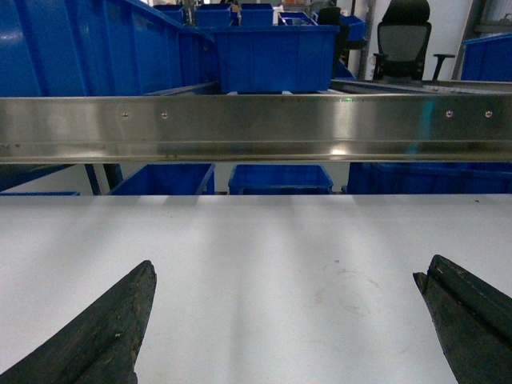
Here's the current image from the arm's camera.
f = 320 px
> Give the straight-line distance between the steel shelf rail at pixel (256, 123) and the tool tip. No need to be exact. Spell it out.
sixteen inches
